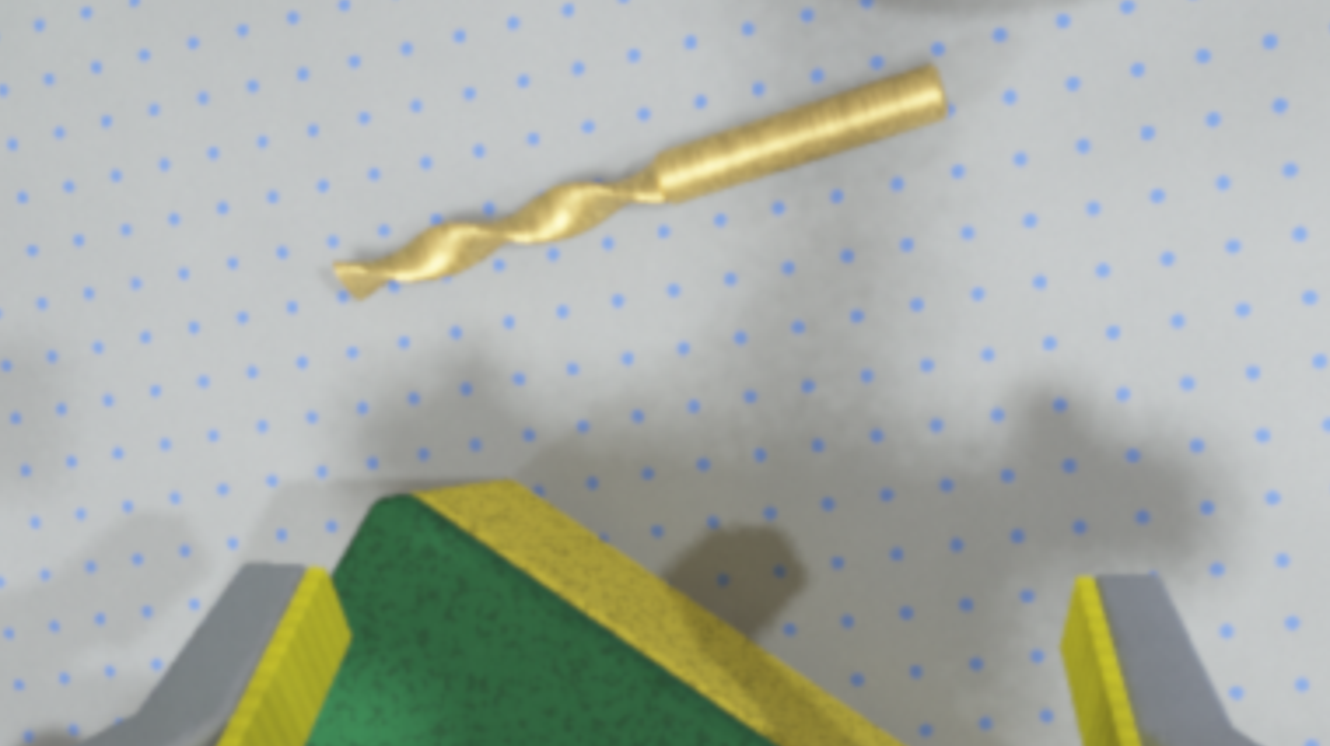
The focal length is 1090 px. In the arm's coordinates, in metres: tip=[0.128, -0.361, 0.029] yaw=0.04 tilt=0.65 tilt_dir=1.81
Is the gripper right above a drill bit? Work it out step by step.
Drill bit: at (673, 176)
Spot straight below the gripper: (788, 544)
Error right in the picture ~ -0.016 m
Error up in the picture ~ 0.055 m
Picture right, in the arm's axes = (cos(yaw), sin(yaw)) = (cos(0.04), sin(0.04)) = (0.999, 0.040)
Picture up, in the arm's axes = (-sin(yaw), cos(yaw)) = (-0.040, 0.999)
Move = error right * picture right + error up * picture up = -0.016 * (0.999, 0.040) + 0.055 * (-0.040, 0.999) = (-0.018, 0.054) m
Target = tip + move = (0.128, -0.361) + (-0.018, 0.054) = (0.110, -0.307) m
Distance to move = sqrt((-0.018)**2 + 0.054**2) = 0.057 m
Lined up (within 0.02 m)? 0.057 >= 0.02, so no
